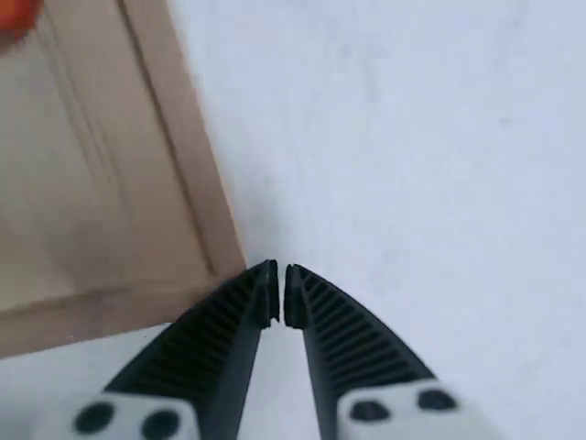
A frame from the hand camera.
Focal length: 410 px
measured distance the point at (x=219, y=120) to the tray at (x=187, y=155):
1.3 centimeters
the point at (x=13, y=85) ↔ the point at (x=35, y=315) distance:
7.0 centimeters
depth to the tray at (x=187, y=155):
11.6 centimeters
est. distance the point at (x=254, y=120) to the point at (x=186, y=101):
1.9 centimeters
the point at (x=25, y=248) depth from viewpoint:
12.1 centimeters
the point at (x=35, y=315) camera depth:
13.2 centimeters
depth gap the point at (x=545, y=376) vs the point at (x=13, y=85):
3.8 centimeters
